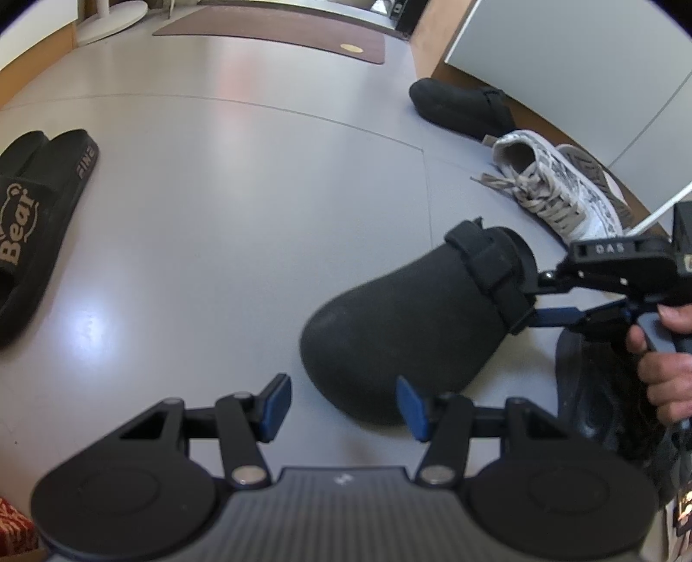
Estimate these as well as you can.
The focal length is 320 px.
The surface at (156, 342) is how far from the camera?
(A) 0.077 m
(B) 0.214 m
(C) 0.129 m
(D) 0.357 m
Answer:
(B)
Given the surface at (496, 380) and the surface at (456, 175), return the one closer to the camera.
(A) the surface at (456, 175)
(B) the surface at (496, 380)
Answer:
(B)
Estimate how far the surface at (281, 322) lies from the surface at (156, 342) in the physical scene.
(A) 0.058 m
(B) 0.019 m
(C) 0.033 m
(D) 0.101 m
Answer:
(D)
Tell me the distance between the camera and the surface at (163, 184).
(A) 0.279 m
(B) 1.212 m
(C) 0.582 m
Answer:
(A)
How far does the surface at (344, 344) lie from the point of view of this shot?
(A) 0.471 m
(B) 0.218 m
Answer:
(B)
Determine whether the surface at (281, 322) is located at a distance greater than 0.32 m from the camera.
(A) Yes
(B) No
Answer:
(B)
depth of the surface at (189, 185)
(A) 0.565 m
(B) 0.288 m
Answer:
(B)
